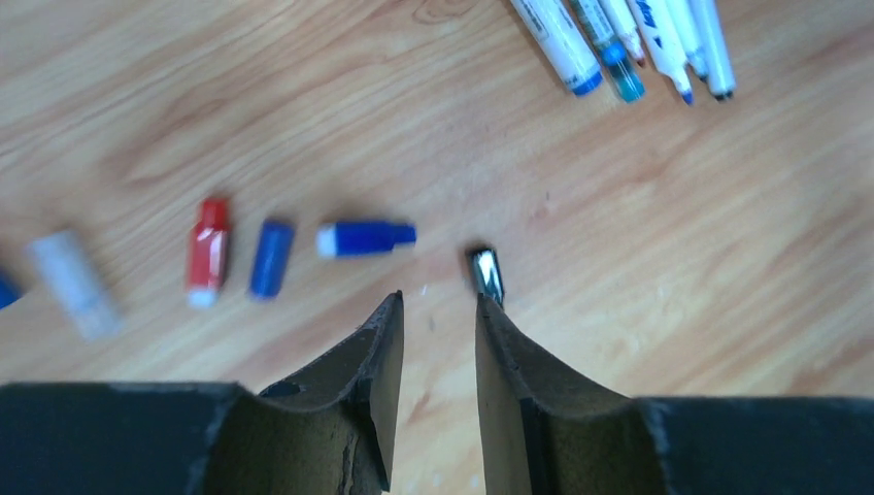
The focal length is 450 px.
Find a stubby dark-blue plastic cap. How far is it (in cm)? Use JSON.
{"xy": [277, 232], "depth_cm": 17.2}
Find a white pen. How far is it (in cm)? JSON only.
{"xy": [660, 51], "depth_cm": 19.1}
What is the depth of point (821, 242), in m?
0.25
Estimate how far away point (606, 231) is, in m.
0.22
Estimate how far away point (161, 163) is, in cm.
16.6
